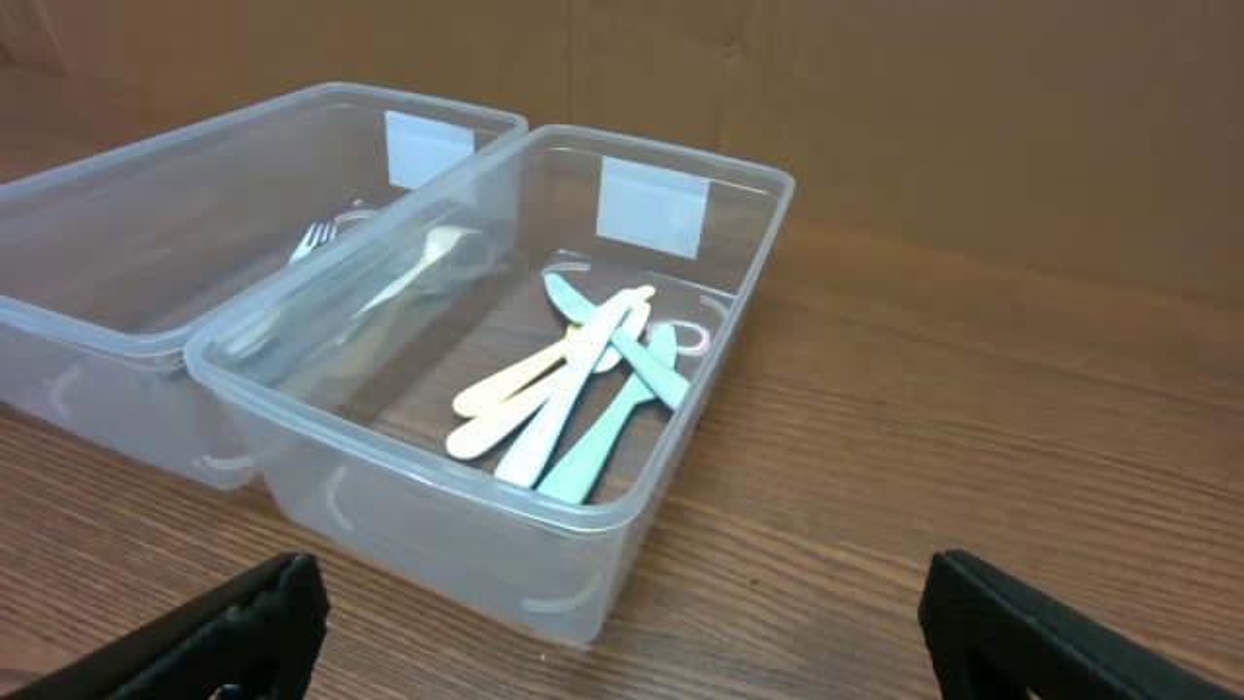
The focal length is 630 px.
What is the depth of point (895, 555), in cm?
30.0
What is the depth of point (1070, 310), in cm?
49.9
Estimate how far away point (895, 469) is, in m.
0.345
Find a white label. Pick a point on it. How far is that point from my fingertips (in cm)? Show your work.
Where the fingertips would meet: at (614, 579), depth ≈ 9.5 cm
White label: at (654, 197), depth ≈ 45.9 cm
Ahead = object depth − fingertip depth = 45.9 − 9.5 = 36.4 cm
Right of the fingertips ≈ 2.8 cm
Down from the fingertips ≈ -14.4 cm
Distance = √(ahead² + right² + down²) = √(36.4² + 2.8² + (-14.4)²) = 39.2 cm
